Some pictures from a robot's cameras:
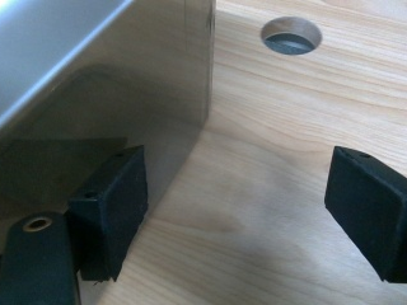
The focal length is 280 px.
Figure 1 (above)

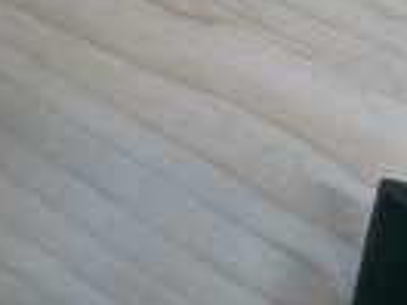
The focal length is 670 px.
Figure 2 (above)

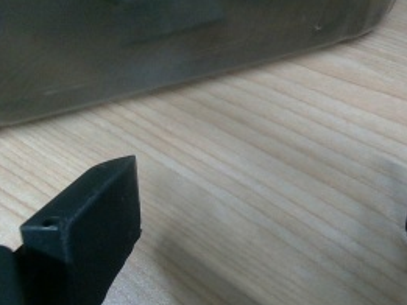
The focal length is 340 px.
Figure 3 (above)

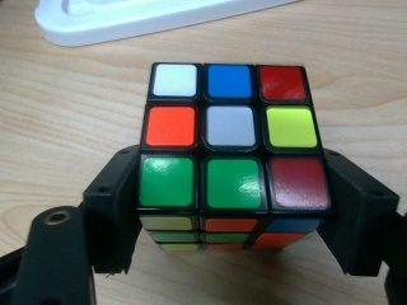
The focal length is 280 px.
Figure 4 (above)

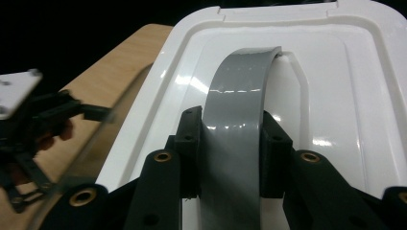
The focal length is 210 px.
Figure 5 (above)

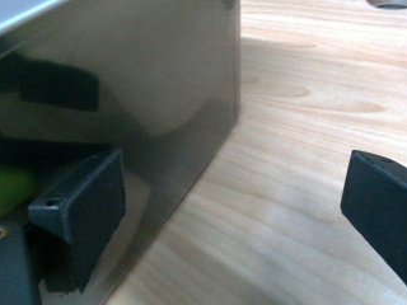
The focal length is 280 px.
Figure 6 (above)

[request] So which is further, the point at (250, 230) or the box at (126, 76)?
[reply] The point at (250, 230)
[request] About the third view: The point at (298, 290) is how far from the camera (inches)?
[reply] 3.8 inches
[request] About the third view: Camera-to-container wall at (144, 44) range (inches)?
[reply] 4.6 inches
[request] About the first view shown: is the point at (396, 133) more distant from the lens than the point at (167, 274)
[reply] Yes
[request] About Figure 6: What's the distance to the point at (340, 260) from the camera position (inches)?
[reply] 5.1 inches
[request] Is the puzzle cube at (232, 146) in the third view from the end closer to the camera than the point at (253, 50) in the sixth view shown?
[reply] Yes
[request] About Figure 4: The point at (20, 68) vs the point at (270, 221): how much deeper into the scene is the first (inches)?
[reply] 4.7 inches
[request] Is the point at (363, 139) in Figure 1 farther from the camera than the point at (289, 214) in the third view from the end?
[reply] Yes
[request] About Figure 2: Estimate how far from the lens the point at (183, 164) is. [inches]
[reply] 4.6 inches
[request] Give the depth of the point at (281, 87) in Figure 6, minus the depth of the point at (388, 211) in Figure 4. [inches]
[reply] 5.9 inches
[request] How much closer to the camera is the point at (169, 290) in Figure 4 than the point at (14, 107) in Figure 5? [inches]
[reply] 2.7 inches
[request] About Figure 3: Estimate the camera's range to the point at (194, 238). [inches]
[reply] 4.3 inches
